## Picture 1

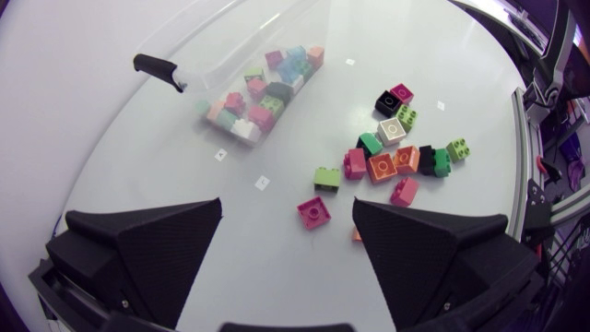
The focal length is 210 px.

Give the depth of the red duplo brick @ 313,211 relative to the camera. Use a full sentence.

The camera sees the red duplo brick @ 313,211 at a depth of 249 millimetres.

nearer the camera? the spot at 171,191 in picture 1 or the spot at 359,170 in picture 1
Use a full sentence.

The spot at 171,191 in picture 1 and the spot at 359,170 in picture 1 differ in depth, and the closer of them is the spot at 359,170 in picture 1.

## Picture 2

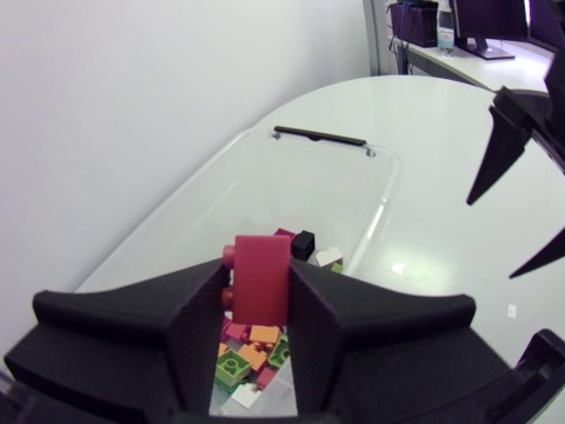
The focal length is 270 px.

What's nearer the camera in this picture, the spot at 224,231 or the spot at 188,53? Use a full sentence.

In this photo, of the spot at 224,231 and the spot at 188,53, the one closer to the camera is the spot at 224,231.

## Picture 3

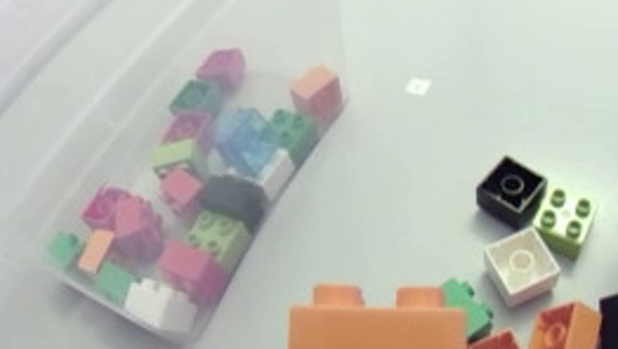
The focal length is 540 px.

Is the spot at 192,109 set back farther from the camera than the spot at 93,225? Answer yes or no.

Yes

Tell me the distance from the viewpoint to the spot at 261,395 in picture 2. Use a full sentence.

The range from the camera to the spot at 261,395 in picture 2 is 118 millimetres.

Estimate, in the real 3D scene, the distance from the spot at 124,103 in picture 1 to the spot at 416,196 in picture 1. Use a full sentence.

A straight line from the spot at 124,103 in picture 1 to the spot at 416,196 in picture 1 would be 689 millimetres long.

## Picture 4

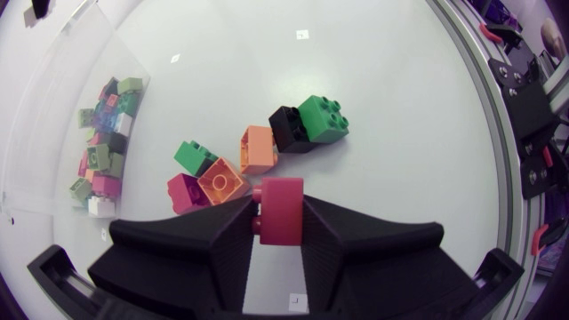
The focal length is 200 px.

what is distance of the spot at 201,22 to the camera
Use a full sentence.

Seen from the camera, the spot at 201,22 lies at a depth of 288 millimetres.

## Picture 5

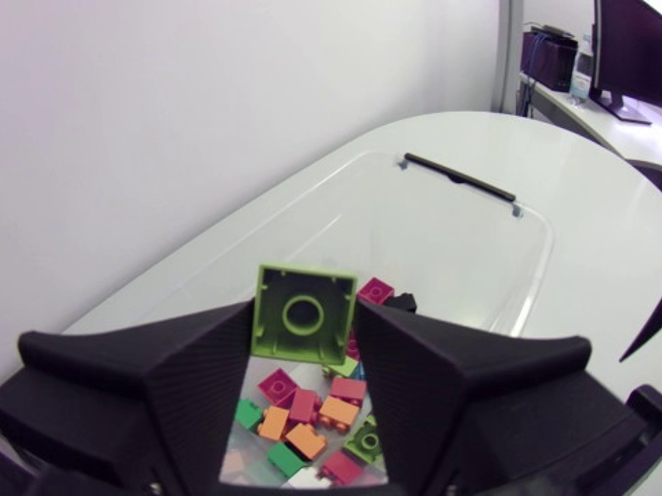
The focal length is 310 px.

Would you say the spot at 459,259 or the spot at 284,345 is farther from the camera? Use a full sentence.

Of the pair the spot at 459,259 and the spot at 284,345, the one farther out is the spot at 459,259.

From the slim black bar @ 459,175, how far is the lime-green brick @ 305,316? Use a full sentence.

The 3D distance between the slim black bar @ 459,175 and the lime-green brick @ 305,316 comes to 191 millimetres.

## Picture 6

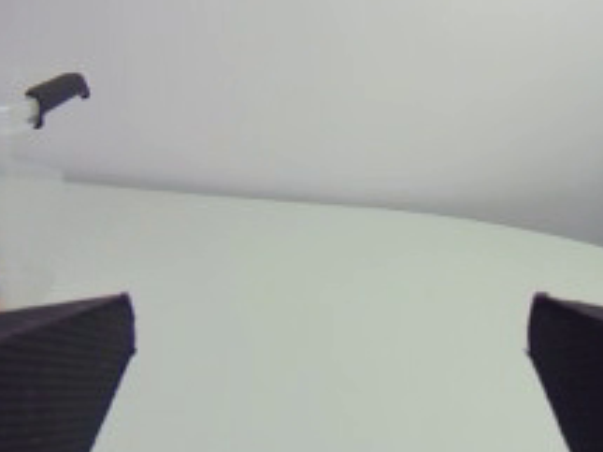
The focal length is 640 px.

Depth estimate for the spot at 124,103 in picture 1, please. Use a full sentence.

The distance from the camera to the spot at 124,103 in picture 1 is 445 millimetres.

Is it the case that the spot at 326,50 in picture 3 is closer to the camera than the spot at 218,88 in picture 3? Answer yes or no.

No

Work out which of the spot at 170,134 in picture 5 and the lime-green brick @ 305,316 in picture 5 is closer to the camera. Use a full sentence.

Between the spot at 170,134 in picture 5 and the lime-green brick @ 305,316 in picture 5, the one that comes first in depth is the lime-green brick @ 305,316 in picture 5.

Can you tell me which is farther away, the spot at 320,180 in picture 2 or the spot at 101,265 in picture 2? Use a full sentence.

Of the spot at 320,180 in picture 2 and the spot at 101,265 in picture 2, the more remote from the camera is the spot at 101,265 in picture 2.

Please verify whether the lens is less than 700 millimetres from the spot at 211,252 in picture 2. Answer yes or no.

Yes

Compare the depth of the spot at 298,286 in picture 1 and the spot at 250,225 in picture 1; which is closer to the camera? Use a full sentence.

Measured from the camera, the closer of the spot at 298,286 in picture 1 and the spot at 250,225 in picture 1 is the spot at 298,286 in picture 1.

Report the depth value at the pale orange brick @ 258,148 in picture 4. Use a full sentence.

The pale orange brick @ 258,148 in picture 4 sits 149 millimetres from the camera.

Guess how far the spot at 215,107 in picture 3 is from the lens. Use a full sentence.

The spot at 215,107 in picture 3 lies at roughly 269 millimetres from the camera.

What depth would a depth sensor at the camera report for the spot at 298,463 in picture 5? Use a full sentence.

Relative to the camera, the spot at 298,463 in picture 5 sits at a depth of 221 millimetres.

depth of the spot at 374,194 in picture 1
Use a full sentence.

Measured from the camera, the spot at 374,194 in picture 1 is 258 millimetres away.

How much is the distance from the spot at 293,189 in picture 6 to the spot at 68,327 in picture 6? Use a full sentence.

The 3D distance between the spot at 293,189 in picture 6 and the spot at 68,327 in picture 6 comes to 742 millimetres.

